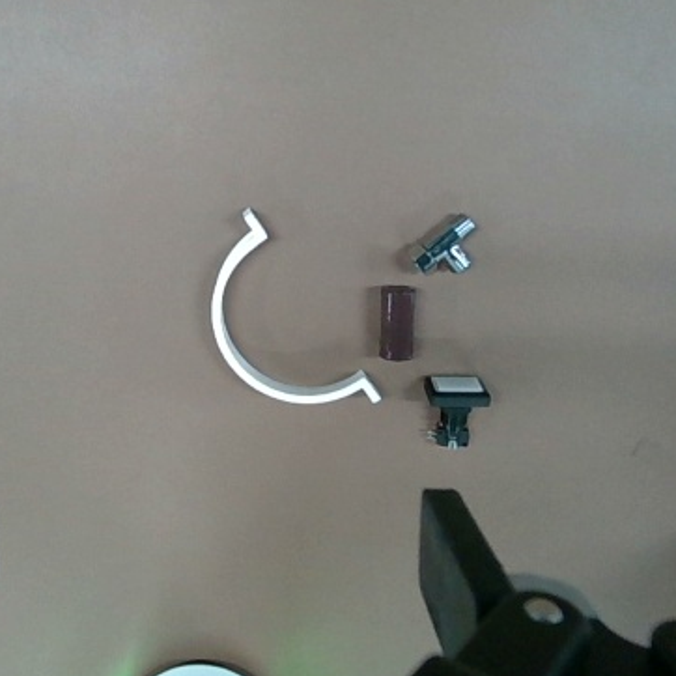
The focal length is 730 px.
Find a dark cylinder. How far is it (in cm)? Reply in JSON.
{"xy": [398, 299], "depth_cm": 60.9}
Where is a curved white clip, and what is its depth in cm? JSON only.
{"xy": [355, 383], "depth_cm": 62.5}
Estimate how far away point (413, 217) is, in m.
0.62
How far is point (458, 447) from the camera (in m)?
0.65
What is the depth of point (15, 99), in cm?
61.6
